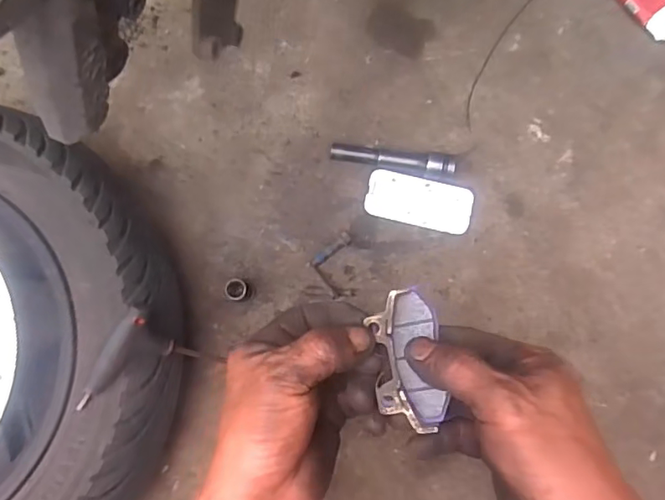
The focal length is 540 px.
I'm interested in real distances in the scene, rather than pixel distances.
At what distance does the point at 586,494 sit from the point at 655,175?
362mm

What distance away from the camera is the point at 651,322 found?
471mm

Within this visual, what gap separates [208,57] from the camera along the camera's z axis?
0.352 m

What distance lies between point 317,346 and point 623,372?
325 mm

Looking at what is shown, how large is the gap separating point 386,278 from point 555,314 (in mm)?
149

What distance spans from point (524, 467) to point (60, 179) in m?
0.342

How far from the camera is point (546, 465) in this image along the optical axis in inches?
9.46

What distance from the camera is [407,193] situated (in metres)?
0.480

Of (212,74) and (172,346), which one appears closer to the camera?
(172,346)

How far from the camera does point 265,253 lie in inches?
18.44

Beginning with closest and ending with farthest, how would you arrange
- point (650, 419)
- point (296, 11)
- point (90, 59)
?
point (90, 59)
point (650, 419)
point (296, 11)

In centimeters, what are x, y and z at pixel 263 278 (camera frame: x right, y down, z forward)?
(-6.0, 2.5, 46.6)

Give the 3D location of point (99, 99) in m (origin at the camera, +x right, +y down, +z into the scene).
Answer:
(-0.120, -0.077, 0.277)

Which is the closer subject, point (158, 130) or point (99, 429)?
point (99, 429)

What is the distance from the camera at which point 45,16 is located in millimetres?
216

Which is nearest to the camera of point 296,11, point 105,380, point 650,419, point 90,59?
point 90,59

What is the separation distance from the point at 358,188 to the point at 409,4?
18.6 cm

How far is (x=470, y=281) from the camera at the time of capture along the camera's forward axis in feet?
1.531

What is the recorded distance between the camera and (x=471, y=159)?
0.490 meters

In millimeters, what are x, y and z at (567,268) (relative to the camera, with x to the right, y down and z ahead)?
(205, 16, 473)

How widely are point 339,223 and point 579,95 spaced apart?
255 mm

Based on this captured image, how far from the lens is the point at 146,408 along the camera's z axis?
14.64 inches

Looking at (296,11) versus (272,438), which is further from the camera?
(296,11)
